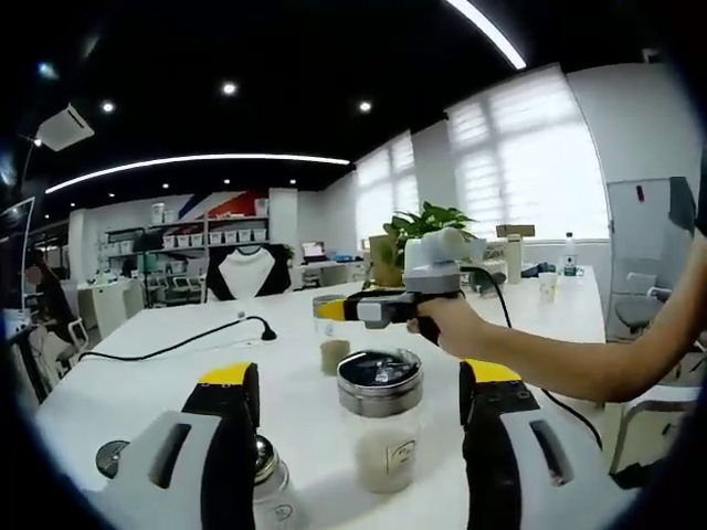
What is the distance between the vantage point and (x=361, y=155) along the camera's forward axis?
13.337 ft

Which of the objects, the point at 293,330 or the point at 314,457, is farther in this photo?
the point at 293,330

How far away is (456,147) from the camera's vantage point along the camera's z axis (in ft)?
7.82

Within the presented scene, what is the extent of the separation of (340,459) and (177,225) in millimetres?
5459

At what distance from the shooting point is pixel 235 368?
92 mm

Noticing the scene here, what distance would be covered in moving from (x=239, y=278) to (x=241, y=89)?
2.48 metres

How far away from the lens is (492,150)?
2.00 m

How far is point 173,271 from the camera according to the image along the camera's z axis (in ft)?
12.07

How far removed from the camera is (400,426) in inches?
4.39

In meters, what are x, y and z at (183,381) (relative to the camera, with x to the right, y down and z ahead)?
(-0.292, 0.196, 0.262)

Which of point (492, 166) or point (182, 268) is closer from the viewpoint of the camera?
point (492, 166)

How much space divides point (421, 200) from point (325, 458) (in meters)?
3.12

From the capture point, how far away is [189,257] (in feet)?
12.81

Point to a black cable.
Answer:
(178,346)

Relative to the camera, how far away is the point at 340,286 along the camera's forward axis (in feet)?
3.99

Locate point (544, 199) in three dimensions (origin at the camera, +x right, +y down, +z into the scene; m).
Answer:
(1.727, -0.598, 1.626)

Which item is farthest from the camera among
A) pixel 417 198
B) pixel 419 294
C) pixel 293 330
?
pixel 417 198

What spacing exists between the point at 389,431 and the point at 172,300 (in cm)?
481.5
